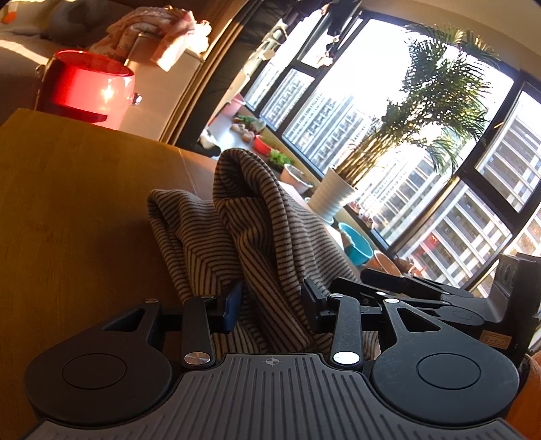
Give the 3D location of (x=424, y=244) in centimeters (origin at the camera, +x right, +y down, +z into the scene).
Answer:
(125.9, 16.7, 181.8)

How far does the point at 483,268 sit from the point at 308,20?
3773mm

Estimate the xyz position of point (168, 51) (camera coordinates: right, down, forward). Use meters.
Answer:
(-0.294, -0.492, 0.554)

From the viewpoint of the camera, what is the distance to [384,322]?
3.34 inches

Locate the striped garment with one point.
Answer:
[256,216]

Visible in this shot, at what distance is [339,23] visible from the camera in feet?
6.68

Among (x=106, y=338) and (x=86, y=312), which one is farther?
(x=86, y=312)

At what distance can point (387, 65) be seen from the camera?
6.921 ft

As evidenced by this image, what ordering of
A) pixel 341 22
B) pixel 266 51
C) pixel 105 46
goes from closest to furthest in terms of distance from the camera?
1. pixel 105 46
2. pixel 266 51
3. pixel 341 22

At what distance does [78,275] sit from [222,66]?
4.573 feet

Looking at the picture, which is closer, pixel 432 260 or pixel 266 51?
pixel 266 51

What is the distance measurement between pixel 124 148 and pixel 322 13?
3.35 metres

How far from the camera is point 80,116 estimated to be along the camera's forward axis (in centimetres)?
36.6

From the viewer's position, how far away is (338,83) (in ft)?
8.41

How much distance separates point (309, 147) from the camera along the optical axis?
284.6 centimetres

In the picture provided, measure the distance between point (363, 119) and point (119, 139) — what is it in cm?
257.2

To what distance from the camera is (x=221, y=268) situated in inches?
5.88

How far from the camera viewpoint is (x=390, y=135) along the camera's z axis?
1770 millimetres

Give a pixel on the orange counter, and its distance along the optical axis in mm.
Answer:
(68,210), 158 mm
